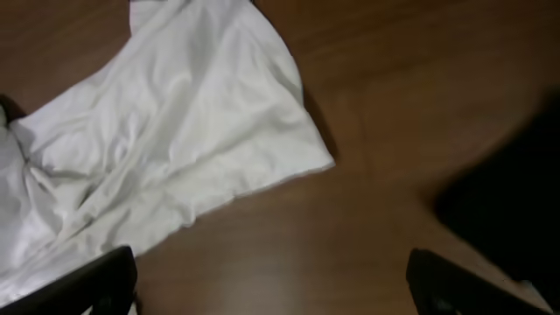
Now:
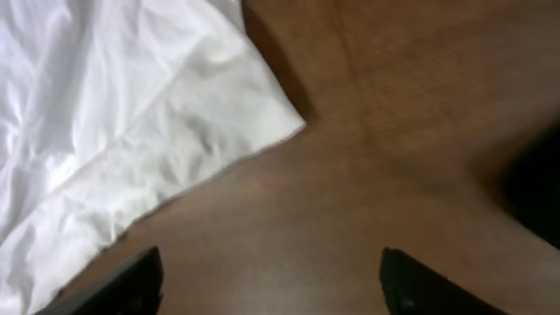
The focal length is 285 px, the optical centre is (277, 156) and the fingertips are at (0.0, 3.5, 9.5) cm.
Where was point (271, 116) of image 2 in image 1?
[314, 155]
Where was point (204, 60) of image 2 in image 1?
[279, 120]
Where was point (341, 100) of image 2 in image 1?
[356, 151]
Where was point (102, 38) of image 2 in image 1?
[205, 93]
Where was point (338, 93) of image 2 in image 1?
[354, 147]
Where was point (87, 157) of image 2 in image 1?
[180, 165]
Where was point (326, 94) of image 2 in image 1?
[348, 147]
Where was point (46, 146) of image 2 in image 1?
[154, 156]
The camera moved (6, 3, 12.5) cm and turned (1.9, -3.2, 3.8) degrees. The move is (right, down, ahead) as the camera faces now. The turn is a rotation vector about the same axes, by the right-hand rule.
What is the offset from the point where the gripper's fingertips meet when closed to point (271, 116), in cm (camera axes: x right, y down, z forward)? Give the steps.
In image 1: (314, 155)
Lens distortion: small
Corrected for the turn = (314, 155) rotated by (-1.9, 3.2, -3.8) degrees = (330, 161)
Shift in x = 330 - 271 = 59 px
Pixels from centre = 330 - 277 = 53 px
Depth = (focal length · move right - pixels from centre · move ahead) / shift = (285 · 6 - 53 · 12.5) / 59 = (1710 - 662.5) / 59 = 1047.5 / 59 = 17.8 cm
Right of the camera = (x - centre x) · depth / focal length = (271 - 277) · 17.8 / 285 = -0.4 cm
Down from the camera = (y - centre y) · depth / focal length = (116 - 156) · 17.8 / 285 = -2.5 cm
Offset = (right, down, depth) - fingertips = (-0.4, -2.5, 17.8) - (0.0, 3.5, 9.5) = (-0.4, -6.0, 8.3) cm
Would closing now pinch that exact spot? no
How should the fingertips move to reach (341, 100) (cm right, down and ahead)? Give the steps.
In image 1: (356, 151)
Lens distortion: small
Corrected for the turn = (356, 151) rotated by (-1.9, 3.2, -3.8) degrees = (373, 155)
Shift in y = 155 - 100 = 55 px
Pixels from centre = 155 - 156 = -1 px
Depth = (focal length · move down - pixels from centre · move ahead) / shift = (285 · 3 - (-1) · 12.5) / 55 = (855 - (-12.5)) / 55 = 867.5 / 55 = 15.8 cm
Right of the camera = (x - centre x) · depth / focal length = (341 - 277) · 15.8 / 285 = 3.5 cm
Down from the camera = (y - centre y) · depth / focal length = (100 - 156) · 15.8 / 285 = -3.1 cm
Offset = (right, down, depth) - fingertips = (3.5, -3.1, 15.8) - (0.0, 3.5, 9.5) = (3.5, -6.6, 6.3) cm
Would closing now pinch that exact spot? no
